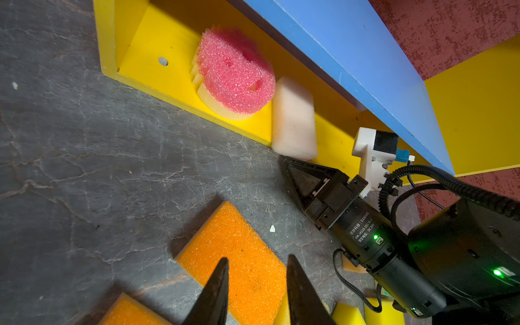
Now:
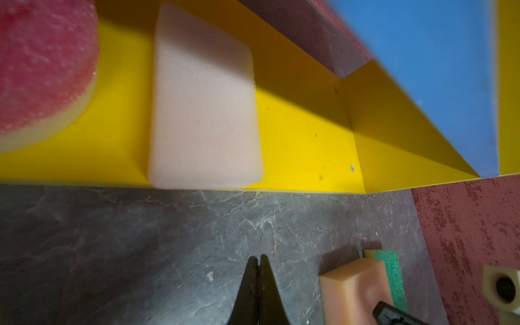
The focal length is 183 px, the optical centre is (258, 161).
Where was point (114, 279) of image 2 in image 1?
[259, 176]
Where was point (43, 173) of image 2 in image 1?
[247, 129]
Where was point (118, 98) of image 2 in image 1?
[263, 107]
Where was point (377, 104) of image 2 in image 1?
[384, 130]
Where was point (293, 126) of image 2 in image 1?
[328, 134]
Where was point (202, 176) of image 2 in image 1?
[295, 142]
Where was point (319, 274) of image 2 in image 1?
hidden
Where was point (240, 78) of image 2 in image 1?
[309, 105]
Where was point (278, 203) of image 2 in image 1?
hidden
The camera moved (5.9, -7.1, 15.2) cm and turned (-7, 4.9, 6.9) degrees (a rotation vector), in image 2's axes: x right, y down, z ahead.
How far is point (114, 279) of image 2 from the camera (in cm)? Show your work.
Match in image 1: (259, 176)
Lens distortion: small, but non-square pixels can throw off triangulation
Estimated depth ≈ 10.0 cm
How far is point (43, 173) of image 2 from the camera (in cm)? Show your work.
Match in image 1: (247, 129)
Lens distortion: small
Corrected for the turn = (247, 129) rotated by (7, -4.9, -6.9) degrees = (225, 108)
Disparity in x = 225 - 43 = 182 px
Pixels from centre = 225 - 258 = -33 px
Depth = (focal length · move right - pixels from centre · move ahead) / disparity = (183 · 5.9 - (-33) · 15.2) / 182 = (1079.7 - (-501.6)) / 182 = 1581.3 / 182 = 8.7 cm
